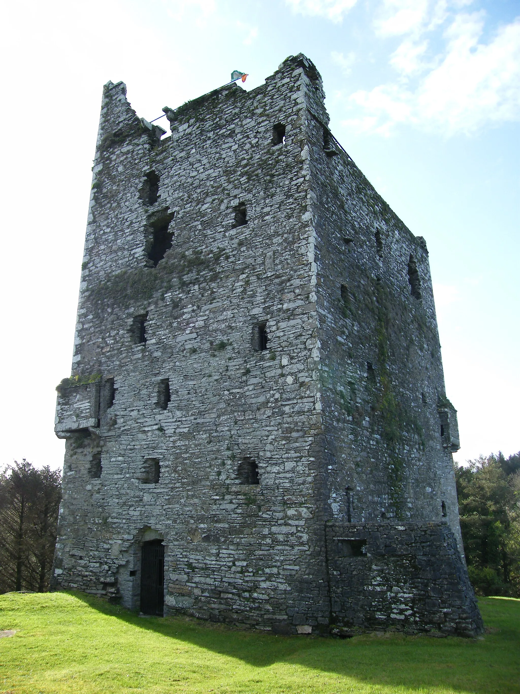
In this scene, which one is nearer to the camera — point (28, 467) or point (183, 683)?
point (183, 683)

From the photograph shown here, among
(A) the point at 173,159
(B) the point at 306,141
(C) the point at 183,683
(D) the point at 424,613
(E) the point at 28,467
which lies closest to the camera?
(C) the point at 183,683

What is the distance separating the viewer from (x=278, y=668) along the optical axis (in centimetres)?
816

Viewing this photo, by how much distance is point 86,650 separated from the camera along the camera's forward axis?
9242 millimetres

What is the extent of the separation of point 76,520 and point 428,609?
32.9 feet

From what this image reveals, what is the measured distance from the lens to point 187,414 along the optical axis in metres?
13.3

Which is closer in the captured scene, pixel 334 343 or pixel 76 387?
pixel 334 343

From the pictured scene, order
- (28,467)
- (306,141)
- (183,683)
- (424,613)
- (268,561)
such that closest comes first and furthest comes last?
(183,683) < (424,613) < (268,561) < (306,141) < (28,467)

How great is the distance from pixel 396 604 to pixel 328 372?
4.98m

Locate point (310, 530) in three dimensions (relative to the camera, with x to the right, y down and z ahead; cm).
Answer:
(105, 384, 1061)

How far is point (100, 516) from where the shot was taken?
14219mm

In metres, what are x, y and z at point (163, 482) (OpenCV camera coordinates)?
(-2.52, 3.53, 13.21)

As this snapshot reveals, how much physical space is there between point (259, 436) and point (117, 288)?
741cm

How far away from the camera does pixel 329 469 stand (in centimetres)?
1119

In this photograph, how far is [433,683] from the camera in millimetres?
6840

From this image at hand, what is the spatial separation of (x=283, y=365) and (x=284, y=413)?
3.79ft

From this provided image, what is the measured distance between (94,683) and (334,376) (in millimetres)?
7651

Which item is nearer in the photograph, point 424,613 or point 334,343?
point 424,613

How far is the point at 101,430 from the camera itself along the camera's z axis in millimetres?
14945

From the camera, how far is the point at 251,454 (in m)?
11.9

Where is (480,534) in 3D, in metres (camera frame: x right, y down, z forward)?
(13.29, 11.25, 30.53)

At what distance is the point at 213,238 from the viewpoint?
14.4 meters

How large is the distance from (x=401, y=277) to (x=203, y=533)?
11.8 metres
